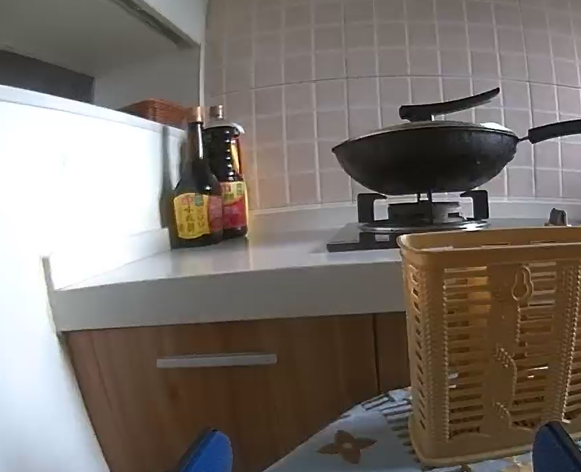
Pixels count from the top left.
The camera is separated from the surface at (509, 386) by 21.7 cm.
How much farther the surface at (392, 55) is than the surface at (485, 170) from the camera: 34.0 cm.
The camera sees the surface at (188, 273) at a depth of 43.8 cm.
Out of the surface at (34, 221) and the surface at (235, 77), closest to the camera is the surface at (34, 221).
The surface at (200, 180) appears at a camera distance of 78.9 cm.
